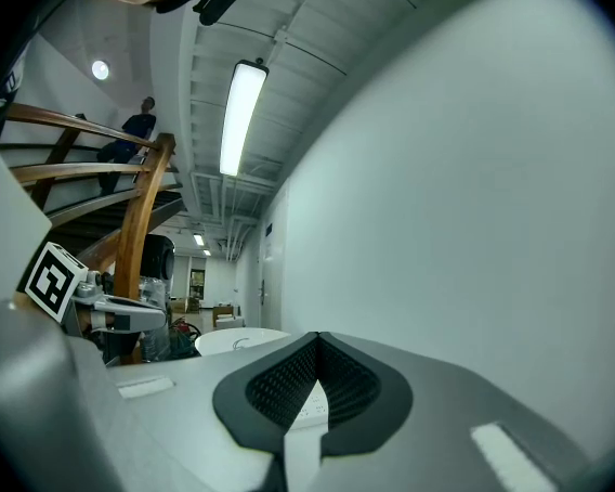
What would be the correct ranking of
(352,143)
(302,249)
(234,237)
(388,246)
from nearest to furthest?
(388,246) → (352,143) → (302,249) → (234,237)

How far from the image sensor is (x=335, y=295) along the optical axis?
0.730 metres

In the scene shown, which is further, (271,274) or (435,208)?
(271,274)

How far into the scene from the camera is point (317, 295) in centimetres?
85.8

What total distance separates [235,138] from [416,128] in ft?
4.162

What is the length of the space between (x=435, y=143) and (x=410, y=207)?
218mm

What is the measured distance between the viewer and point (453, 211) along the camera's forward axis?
32.8 centimetres

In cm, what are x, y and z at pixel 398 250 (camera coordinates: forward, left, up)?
(46.9, -28.7, -1.3)

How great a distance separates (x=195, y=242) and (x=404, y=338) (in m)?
4.650

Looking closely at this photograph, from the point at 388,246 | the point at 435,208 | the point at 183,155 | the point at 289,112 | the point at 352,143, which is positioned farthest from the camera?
the point at 183,155

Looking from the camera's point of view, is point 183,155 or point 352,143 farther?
point 183,155

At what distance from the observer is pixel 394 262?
0.478 metres

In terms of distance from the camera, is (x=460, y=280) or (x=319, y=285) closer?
(x=460, y=280)

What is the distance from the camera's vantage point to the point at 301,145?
1.385 metres

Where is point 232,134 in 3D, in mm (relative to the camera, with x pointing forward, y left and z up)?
(1110, 597, 869)

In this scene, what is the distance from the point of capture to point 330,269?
0.782 meters

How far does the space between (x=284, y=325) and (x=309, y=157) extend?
1.333 metres

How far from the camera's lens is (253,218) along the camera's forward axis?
9.117 ft

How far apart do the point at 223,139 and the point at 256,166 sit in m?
0.767

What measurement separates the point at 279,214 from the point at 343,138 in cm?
100.8

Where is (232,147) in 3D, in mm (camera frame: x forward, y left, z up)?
(1240, 646, 833)

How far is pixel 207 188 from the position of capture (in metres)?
2.342

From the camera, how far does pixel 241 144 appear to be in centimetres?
121.7
